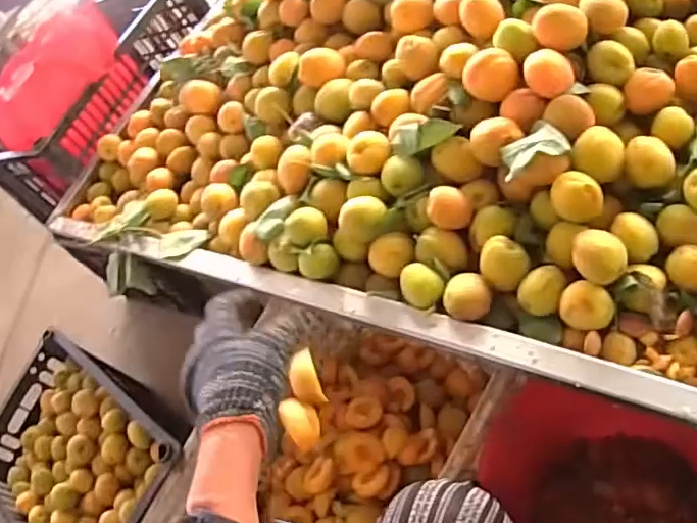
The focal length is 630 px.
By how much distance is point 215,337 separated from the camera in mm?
459

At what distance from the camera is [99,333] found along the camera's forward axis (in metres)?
1.46

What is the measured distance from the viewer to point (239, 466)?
0.40 metres

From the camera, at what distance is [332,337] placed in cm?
99.3

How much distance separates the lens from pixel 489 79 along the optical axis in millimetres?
576

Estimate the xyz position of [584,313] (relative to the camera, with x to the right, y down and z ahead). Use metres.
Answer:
(0.189, 0.038, 0.478)

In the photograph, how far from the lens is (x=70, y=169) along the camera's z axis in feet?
3.40

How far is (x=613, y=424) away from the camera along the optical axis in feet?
2.48

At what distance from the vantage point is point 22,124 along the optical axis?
3.226ft

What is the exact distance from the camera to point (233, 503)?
39.1cm
